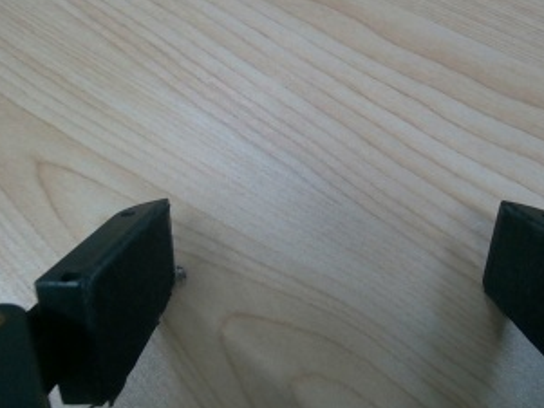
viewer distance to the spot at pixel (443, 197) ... 4 inches
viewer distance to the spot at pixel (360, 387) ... 4 inches
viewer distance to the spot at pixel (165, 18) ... 6 inches
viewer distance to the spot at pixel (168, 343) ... 4 inches
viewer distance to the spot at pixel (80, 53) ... 6 inches
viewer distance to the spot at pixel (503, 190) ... 4 inches
